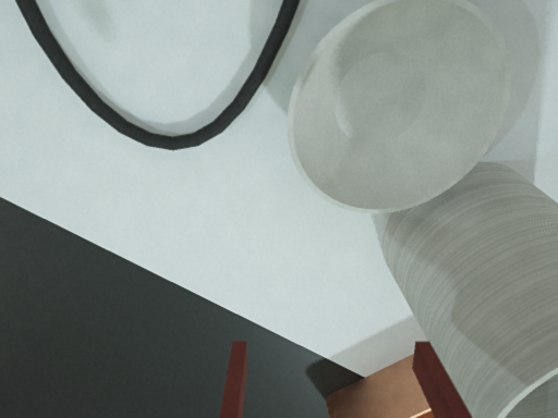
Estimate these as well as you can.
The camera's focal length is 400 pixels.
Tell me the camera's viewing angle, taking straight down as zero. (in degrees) 35°.
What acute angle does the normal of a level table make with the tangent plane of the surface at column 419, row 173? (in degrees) 45°.
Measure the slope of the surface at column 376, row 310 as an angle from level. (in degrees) 0°.
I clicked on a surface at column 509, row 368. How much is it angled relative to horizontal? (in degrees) 90°.
